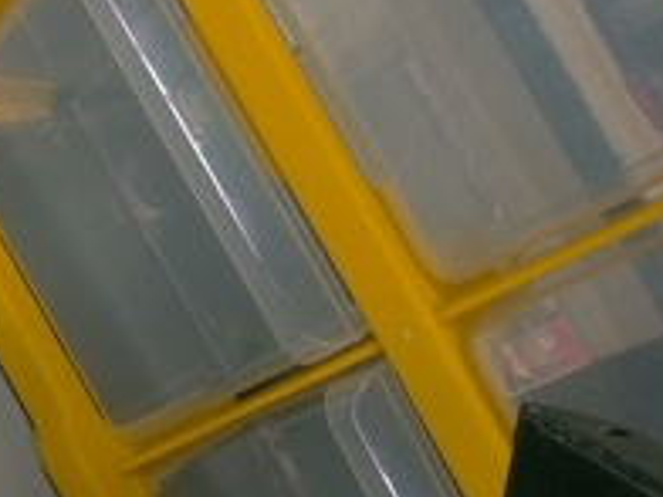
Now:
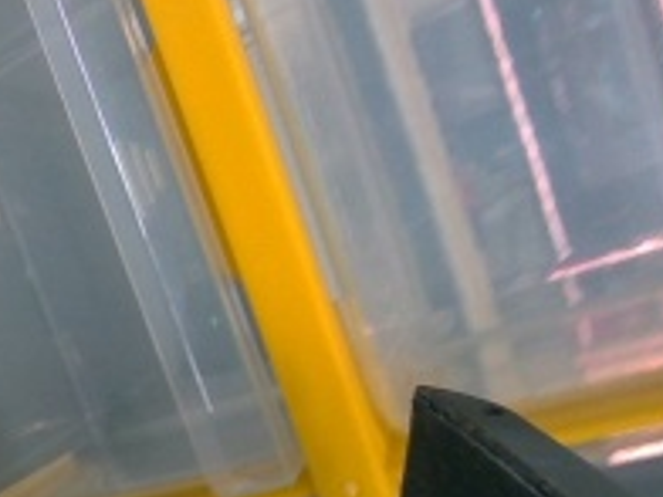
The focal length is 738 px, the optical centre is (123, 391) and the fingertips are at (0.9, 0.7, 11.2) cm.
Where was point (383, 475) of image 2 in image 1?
[433, 317]
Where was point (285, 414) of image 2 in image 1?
[342, 283]
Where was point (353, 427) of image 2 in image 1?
[399, 284]
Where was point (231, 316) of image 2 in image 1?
[284, 212]
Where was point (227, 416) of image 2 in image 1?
[295, 296]
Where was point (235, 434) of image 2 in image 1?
[304, 309]
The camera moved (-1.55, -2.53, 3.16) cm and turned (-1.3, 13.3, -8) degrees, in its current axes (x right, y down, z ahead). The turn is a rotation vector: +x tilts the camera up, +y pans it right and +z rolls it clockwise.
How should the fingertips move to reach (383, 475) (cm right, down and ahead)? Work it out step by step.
Match in image 1: (433, 317)
Lens distortion: small
With the camera's turn undone = (433, 317) rotated by (1.3, -13.3, 8) degrees = (255, 335)
Disparity in y = 335 - 475 = -140 px
Pixels from centre = 335 - 391 = -56 px
Depth = (focal length × move down - pixels from centre × move ahead) / disparity = (738 × (-2.53) - (-56) × 3.16) / (-140) = (-1867.14 - (-176.96)) / (-140) = -1690.18 / (-140) = 12.1 cm
Right of the camera = (x - centre x) × depth / focal length = (383 - 123) × 12.1 / 738 = 4.3 cm
Down from the camera = (y - centre y) × depth / focal length = (475 - 391) × 12.1 / 738 = 1.4 cm
Offset = (right, down, depth) - fingertips = (4.3, 1.4, 12.1) - (0.9, 0.7, 11.2) = (3.4, 0.7, 0.9) cm
Between the fingers? maybe
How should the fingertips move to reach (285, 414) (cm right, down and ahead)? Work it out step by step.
Match in image 1: (342, 283)
Lens distortion: small
With the camera's turn undone = (342, 283) rotated by (1.3, -13.3, 8) degrees = (179, 289)
Disparity in y = 289 - 414 = -125 px
Pixels from centre = 289 - 391 = -102 px
Depth = (focal length × move down - pixels from centre × move ahead) / disparity = (738 × (-2.53) - (-102) × 3.16) / (-125) = (-1867.14 - (-322.32)) / (-125) = -1544.82 / (-125) = 12.4 cm
Right of the camera = (x - centre x) × depth / focal length = (285 - 123) × 12.4 / 738 = 2.7 cm
Down from the camera = (y - centre y) × depth / focal length = (414 - 391) × 12.4 / 738 = 0.4 cm
Offset = (right, down, depth) - fingertips = (2.7, 0.4, 12.4) - (0.9, 0.7, 11.2) = (1.8, -0.3, 1.2) cm
Between the fingers? maybe
